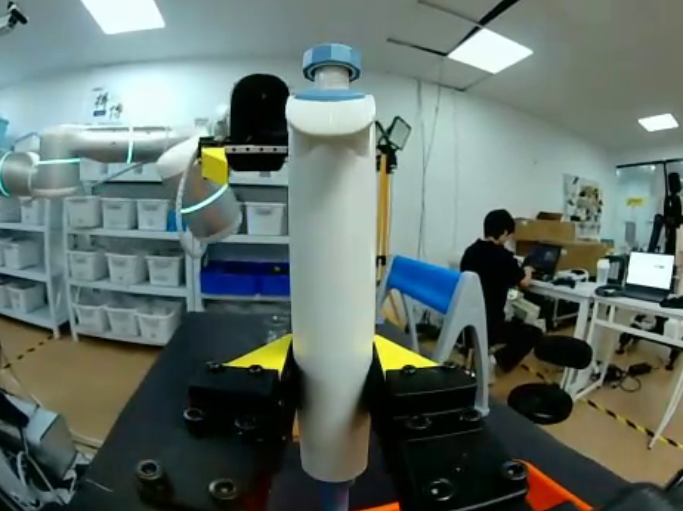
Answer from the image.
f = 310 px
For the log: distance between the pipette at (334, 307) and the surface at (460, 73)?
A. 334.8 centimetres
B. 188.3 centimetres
A
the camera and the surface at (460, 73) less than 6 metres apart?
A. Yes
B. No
A
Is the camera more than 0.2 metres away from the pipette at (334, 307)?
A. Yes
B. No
B
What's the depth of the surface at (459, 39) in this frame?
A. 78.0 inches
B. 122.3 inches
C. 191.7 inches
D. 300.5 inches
A
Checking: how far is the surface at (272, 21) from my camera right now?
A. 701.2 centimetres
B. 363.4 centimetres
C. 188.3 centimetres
C
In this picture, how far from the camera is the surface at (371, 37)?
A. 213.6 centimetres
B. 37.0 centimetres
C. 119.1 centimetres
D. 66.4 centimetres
A
